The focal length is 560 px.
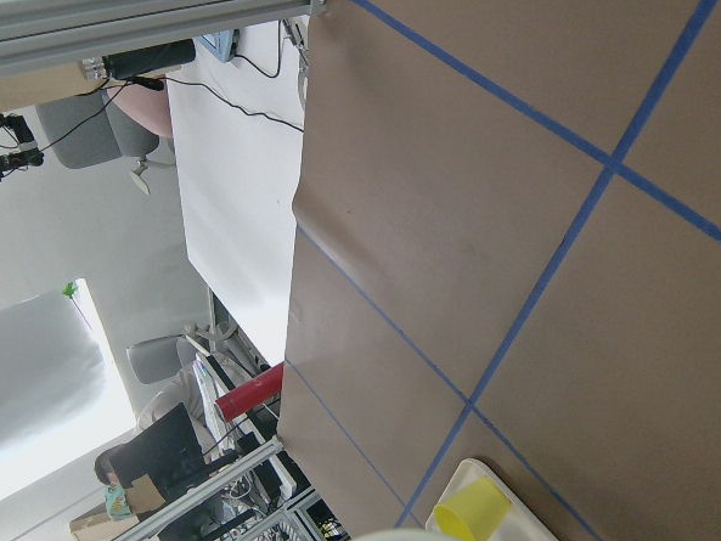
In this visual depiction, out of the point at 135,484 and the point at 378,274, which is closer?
the point at 378,274

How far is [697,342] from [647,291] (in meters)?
0.055

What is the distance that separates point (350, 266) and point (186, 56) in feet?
2.197

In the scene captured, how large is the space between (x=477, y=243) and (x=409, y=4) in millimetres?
252

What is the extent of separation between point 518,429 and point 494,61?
43.0 cm

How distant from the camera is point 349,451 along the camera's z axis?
3.779 feet

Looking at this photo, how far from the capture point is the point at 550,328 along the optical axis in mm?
578

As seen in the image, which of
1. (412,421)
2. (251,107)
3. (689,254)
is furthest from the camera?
(251,107)

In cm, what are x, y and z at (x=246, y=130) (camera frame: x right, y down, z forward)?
(-23.6, -28.9, 115.8)

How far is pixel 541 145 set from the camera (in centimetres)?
49.6

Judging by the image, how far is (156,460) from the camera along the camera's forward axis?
7.047 ft

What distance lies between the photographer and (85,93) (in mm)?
1180

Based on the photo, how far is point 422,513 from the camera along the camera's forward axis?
995mm

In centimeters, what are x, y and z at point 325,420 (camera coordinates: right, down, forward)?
(-7.4, 31.5, 118.3)

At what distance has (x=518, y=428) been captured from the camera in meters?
0.686

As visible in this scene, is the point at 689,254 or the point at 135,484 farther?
the point at 135,484

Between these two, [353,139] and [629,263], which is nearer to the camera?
[629,263]

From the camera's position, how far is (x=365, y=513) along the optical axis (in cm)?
122.2

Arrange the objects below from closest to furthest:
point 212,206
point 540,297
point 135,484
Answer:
point 540,297 → point 212,206 → point 135,484

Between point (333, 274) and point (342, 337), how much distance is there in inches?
5.08

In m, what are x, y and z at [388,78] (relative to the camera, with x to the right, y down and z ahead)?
(0.030, -0.210, 0.613)

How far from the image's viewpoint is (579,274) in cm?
52.1

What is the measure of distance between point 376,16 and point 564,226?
11.48 inches
